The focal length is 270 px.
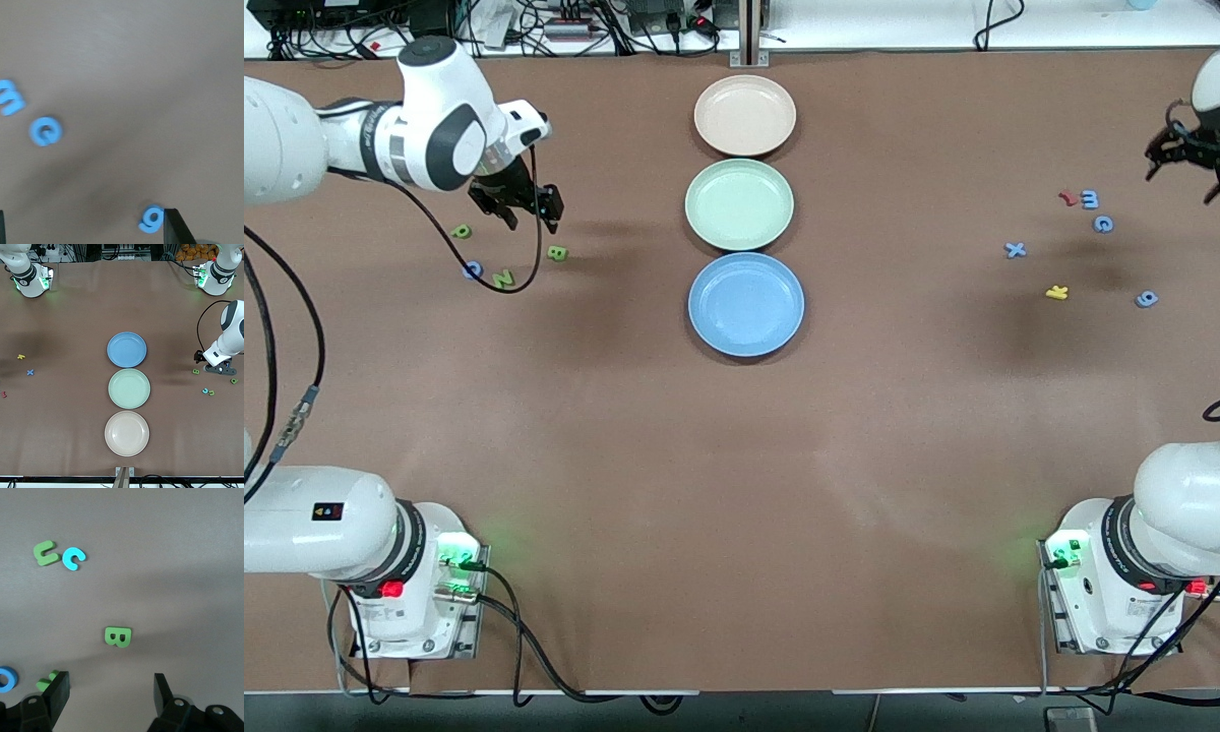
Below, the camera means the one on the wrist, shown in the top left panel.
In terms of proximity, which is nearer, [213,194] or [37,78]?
[37,78]

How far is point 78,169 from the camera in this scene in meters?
0.321

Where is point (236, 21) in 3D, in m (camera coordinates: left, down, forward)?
(-0.127, -0.112, 0.305)

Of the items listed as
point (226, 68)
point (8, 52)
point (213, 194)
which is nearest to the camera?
point (8, 52)

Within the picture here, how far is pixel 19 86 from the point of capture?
295mm

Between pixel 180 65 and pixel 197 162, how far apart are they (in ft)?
0.386

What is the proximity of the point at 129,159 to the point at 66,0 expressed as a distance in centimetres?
19.3

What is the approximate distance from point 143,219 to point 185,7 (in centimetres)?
25.2

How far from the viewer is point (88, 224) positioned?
33.5cm

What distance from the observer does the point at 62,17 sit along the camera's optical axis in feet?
0.939

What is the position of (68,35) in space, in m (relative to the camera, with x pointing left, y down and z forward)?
(0.059, -0.095, 0.291)

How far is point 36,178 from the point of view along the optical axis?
31.7 cm

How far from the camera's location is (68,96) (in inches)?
11.95

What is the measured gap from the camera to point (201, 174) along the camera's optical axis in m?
0.339

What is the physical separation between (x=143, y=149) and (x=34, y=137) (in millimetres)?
128

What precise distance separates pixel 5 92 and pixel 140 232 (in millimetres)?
235

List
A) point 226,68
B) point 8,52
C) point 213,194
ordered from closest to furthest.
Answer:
1. point 8,52
2. point 226,68
3. point 213,194

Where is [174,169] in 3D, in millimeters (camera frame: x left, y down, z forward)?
(-63, 57, 334)

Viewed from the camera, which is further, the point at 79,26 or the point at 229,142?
the point at 229,142

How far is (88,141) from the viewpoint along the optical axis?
0.316m

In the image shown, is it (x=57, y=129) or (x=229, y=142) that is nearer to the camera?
(x=57, y=129)

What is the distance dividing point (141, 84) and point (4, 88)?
6.06 inches

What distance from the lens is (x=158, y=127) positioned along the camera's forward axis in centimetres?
32.2
